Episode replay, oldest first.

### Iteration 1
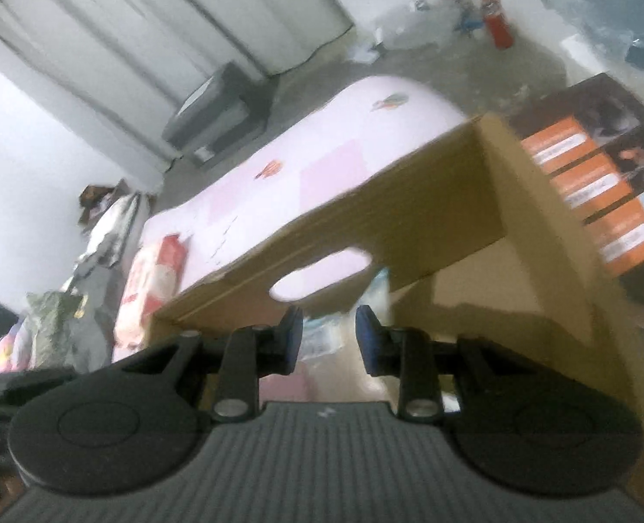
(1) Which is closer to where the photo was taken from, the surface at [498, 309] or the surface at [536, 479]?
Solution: It looks like the surface at [536, 479] is nearer.
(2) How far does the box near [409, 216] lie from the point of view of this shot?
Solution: That's 16.1 centimeters.

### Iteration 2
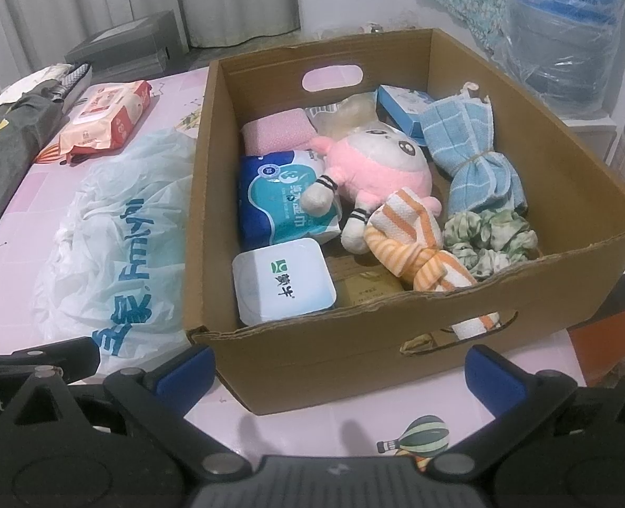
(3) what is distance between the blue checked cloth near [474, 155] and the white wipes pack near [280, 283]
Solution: Looks like 22.9 centimeters.
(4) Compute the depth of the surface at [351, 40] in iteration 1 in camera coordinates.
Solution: About 162.1 centimeters.
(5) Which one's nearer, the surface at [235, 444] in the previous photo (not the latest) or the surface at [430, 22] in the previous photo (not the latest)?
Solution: Closer: the surface at [235, 444] in the previous photo (not the latest)
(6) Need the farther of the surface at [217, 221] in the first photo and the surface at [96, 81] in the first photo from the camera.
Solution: The surface at [96, 81] in the first photo, I'd say.
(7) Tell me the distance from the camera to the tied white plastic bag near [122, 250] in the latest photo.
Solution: It's 24.9 centimeters away.
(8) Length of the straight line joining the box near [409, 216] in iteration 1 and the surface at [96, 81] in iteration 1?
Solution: Estimated: 275.8 centimeters.
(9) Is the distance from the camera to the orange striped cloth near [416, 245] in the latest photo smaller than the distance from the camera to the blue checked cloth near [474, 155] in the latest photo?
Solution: Yes
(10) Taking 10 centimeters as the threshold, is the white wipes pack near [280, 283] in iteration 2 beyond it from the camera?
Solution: Yes
